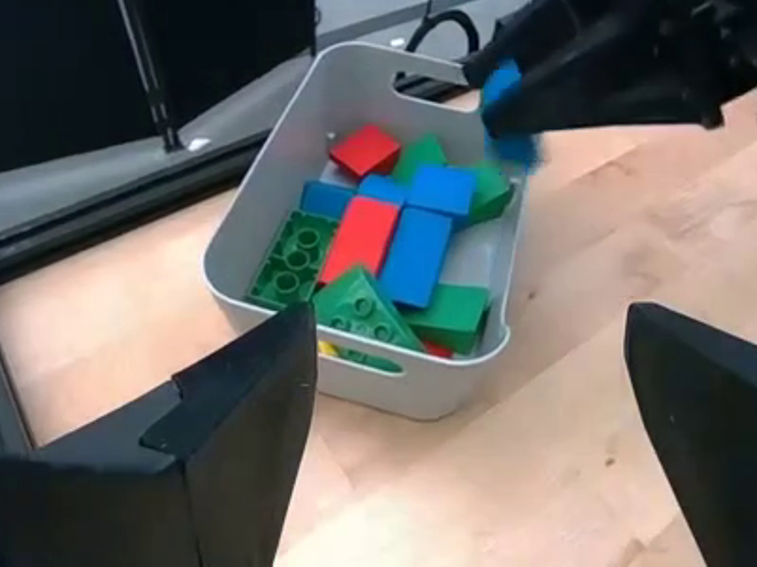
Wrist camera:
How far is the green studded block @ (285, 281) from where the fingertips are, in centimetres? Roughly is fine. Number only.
24
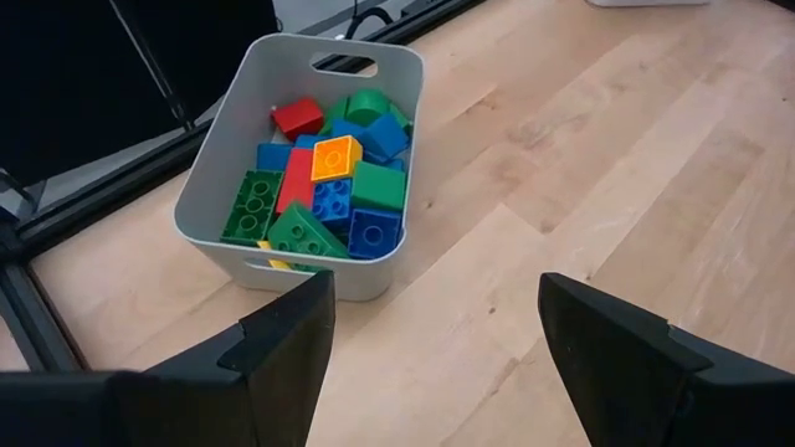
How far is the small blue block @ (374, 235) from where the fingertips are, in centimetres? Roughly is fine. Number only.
18
